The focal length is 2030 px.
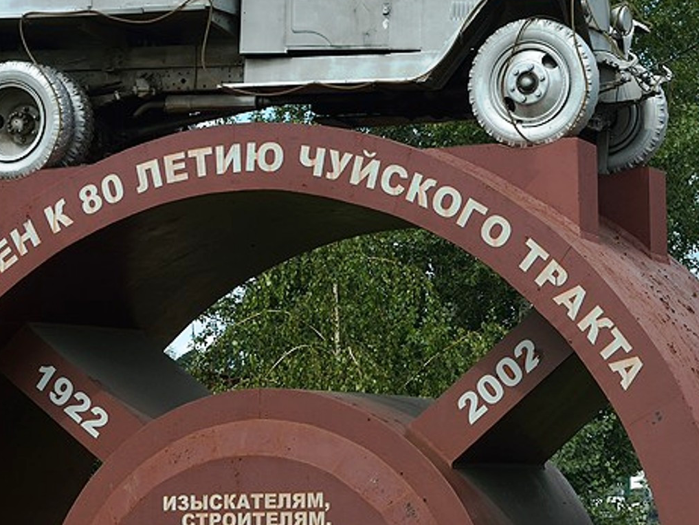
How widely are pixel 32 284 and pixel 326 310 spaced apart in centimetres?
1142

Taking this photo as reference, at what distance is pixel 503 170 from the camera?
14.6 m

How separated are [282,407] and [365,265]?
12970mm

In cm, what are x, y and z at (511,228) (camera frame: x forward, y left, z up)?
(1413, -113, 24)

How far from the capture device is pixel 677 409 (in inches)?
531

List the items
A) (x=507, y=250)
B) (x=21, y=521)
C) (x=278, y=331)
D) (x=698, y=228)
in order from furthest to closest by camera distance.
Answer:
(x=698, y=228)
(x=278, y=331)
(x=21, y=521)
(x=507, y=250)

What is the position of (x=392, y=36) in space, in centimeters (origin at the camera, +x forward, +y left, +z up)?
(1514, -32, 169)

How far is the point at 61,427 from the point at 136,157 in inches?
111

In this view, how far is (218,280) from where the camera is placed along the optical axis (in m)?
17.8

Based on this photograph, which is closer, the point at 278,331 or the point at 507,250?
the point at 507,250

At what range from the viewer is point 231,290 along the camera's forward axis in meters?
18.7

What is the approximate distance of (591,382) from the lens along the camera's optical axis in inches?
621

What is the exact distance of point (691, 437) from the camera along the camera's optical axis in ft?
44.1

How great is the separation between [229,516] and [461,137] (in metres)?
19.7

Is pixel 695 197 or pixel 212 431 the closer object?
pixel 212 431

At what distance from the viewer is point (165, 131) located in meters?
17.0

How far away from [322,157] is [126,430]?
8.80 ft

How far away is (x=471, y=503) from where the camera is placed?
14.6 meters

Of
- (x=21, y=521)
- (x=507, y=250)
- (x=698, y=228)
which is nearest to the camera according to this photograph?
(x=507, y=250)

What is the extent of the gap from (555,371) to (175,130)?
431 cm

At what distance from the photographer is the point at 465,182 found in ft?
47.0

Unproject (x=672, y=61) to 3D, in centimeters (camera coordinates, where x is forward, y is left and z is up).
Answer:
(3505, -562, 349)

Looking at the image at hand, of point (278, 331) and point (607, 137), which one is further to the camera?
point (278, 331)
